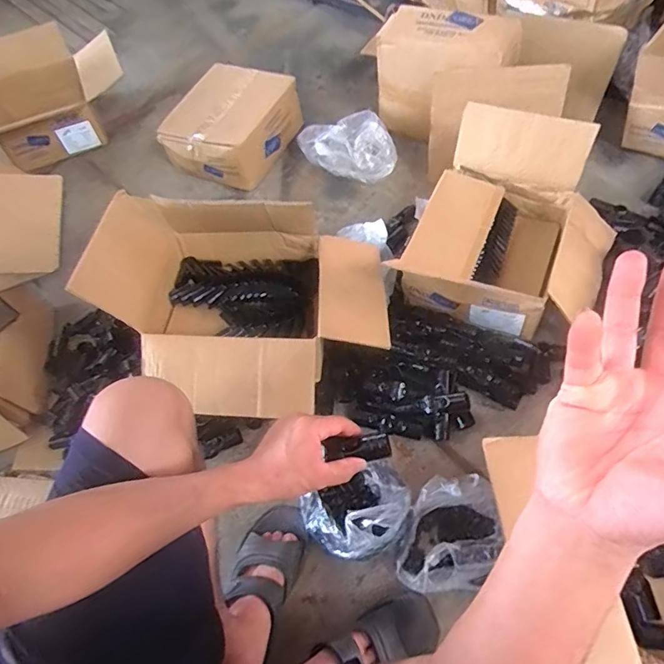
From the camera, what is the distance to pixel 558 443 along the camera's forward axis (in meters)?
0.30

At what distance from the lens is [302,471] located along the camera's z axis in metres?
0.52

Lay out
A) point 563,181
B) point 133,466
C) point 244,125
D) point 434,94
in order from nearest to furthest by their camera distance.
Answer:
point 133,466, point 563,181, point 434,94, point 244,125

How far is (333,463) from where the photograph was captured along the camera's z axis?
0.54 metres

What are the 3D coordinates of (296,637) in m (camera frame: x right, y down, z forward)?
(-0.056, 0.483, 0.750)

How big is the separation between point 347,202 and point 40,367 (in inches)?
33.15

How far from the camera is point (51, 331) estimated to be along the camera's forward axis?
1116mm

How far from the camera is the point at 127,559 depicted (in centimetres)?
46.1

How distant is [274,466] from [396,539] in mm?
371

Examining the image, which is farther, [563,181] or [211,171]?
[211,171]

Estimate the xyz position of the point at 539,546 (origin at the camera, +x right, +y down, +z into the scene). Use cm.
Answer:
(13.2, 13.5, 30.0)

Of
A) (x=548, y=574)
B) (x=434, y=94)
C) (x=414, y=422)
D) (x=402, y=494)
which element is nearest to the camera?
(x=548, y=574)

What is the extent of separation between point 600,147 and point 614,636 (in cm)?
111.6

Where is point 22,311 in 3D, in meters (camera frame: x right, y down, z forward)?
(-0.714, -0.047, 1.095)

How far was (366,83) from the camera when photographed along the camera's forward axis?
1.50m

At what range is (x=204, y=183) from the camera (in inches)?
55.00

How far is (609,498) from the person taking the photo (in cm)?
27.7

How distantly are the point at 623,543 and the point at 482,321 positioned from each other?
69.4 cm

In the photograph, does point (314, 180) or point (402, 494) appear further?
point (314, 180)

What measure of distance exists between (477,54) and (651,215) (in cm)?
54.3

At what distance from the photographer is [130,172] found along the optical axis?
1601 mm

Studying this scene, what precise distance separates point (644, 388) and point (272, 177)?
1.19 m
